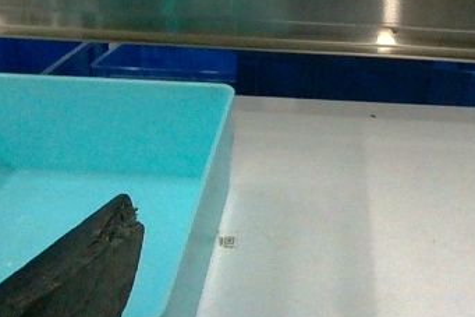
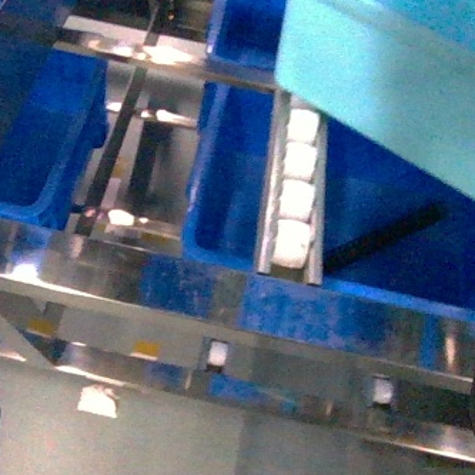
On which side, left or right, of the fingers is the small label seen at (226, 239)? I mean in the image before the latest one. Left
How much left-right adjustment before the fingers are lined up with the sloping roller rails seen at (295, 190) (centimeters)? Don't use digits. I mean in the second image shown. Right seven centimetres
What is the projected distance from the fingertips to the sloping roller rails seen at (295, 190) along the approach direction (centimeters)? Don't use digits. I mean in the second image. Thirty centimetres
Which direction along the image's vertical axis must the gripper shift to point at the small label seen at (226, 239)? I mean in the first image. Down
